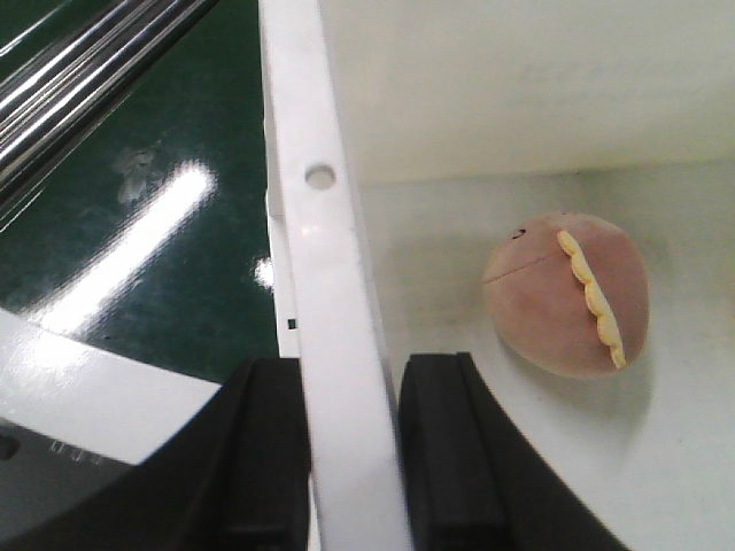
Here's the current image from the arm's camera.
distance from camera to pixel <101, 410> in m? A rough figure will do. 0.32 m.
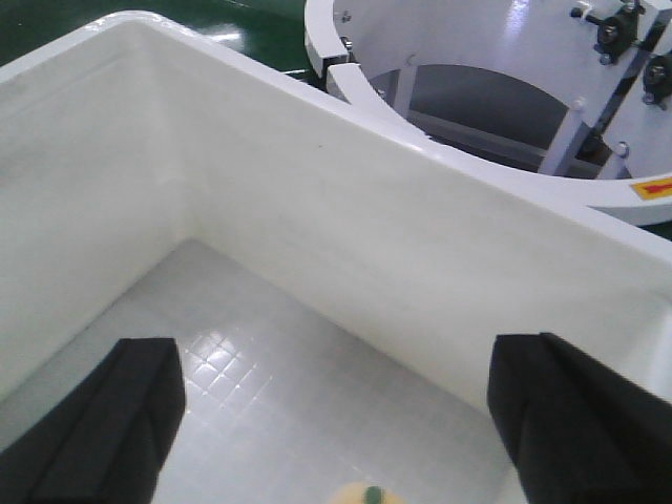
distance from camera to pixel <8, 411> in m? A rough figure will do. 0.35 m.
